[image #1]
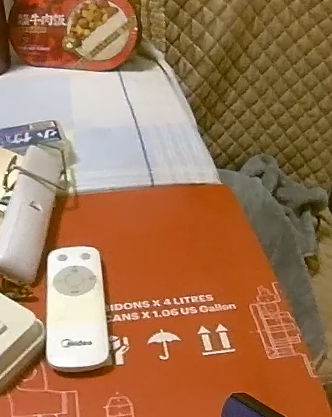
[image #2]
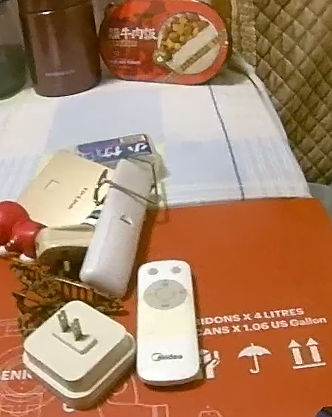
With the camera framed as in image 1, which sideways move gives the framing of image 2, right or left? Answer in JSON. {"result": "left"}
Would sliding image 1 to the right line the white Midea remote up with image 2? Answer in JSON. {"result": "yes"}
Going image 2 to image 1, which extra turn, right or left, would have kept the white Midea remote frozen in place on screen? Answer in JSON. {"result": "left"}
